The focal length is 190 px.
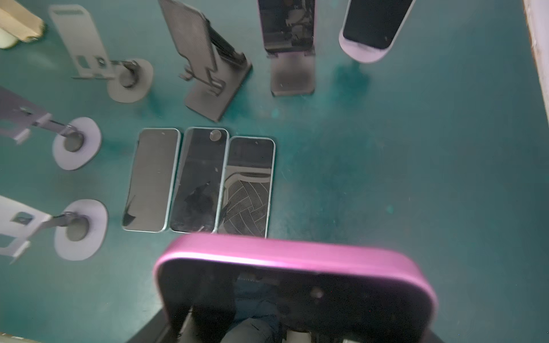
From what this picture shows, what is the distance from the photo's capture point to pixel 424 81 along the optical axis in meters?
0.295

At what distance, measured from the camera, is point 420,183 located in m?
0.263

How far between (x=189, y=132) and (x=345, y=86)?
0.831 feet

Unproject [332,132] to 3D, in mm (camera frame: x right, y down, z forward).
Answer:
(72, -46, 289)

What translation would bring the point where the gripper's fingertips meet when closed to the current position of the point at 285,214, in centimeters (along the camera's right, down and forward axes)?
(0.3, 1.3, 17.4)

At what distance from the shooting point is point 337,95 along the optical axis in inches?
11.89

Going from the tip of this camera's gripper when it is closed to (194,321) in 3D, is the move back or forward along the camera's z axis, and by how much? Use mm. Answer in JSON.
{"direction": "back", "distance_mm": 32}

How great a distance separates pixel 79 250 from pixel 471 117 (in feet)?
1.960

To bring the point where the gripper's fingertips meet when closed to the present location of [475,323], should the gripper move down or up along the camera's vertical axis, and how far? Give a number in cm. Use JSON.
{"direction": "down", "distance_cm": 12.2}

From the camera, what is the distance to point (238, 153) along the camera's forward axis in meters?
0.287

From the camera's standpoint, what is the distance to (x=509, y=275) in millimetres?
230

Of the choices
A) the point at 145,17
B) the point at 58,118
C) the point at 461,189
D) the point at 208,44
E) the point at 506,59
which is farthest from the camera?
the point at 145,17

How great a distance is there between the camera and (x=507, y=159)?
0.851 ft

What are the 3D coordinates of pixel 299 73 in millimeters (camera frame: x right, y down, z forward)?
(23, -138, 309)

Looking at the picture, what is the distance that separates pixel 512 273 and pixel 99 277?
53.8 centimetres

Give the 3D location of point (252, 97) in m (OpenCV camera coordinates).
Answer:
(-0.052, -0.105, 0.315)

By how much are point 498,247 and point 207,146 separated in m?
0.405

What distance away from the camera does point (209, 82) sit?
28.3 cm

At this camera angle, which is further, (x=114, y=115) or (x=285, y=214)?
(x=114, y=115)

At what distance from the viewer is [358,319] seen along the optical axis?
0.052 meters

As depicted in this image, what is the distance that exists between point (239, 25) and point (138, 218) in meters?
0.344

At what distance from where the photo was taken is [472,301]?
0.228 meters

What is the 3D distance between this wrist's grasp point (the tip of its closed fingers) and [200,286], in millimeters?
51

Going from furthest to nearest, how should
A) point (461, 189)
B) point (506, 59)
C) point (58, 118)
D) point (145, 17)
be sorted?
point (145, 17) → point (58, 118) → point (506, 59) → point (461, 189)

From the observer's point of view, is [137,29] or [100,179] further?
[137,29]

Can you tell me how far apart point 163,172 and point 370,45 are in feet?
1.151

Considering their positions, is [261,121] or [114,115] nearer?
[261,121]
